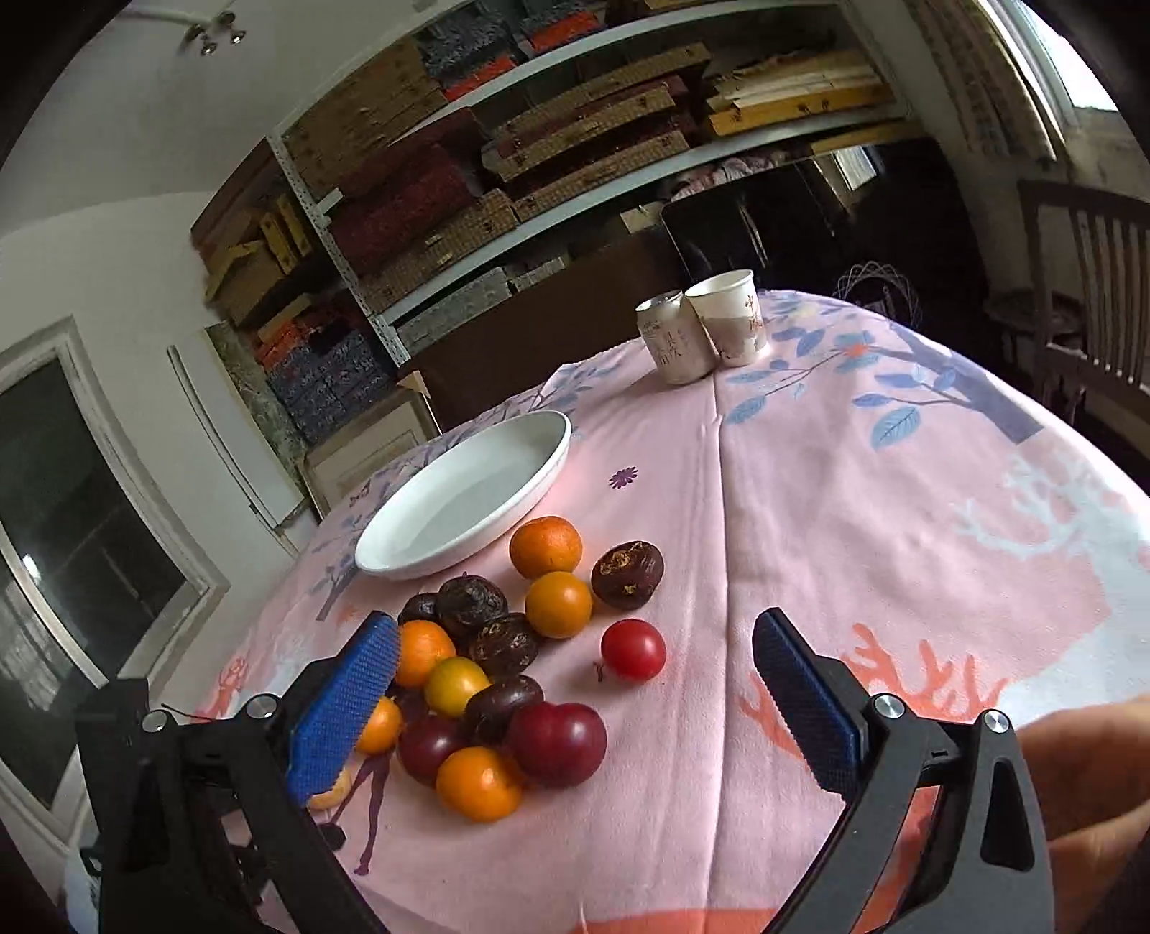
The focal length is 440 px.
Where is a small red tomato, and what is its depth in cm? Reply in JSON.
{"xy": [633, 649], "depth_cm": 18.4}
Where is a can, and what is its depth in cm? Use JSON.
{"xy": [673, 345], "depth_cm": 42.3}
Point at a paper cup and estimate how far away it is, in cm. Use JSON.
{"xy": [730, 317], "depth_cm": 37.9}
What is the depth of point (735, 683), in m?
0.164
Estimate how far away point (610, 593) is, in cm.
23.2
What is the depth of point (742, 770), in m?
0.131
